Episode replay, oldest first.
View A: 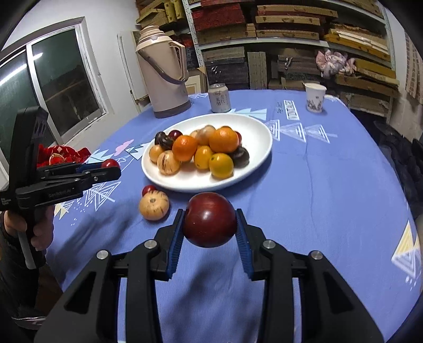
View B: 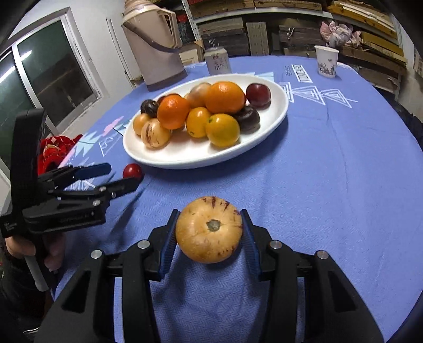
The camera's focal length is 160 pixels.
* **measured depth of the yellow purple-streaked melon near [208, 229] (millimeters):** 94
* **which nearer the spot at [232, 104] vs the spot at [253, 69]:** spot at [232, 104]
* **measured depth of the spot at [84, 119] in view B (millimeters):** 1021
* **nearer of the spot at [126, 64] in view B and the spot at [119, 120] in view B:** spot at [119, 120] in view B
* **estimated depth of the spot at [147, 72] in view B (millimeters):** 448
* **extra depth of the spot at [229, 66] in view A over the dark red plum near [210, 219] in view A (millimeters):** 1133
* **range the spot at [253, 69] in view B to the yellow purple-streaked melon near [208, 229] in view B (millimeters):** 484
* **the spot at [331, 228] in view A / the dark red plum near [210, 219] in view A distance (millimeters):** 172
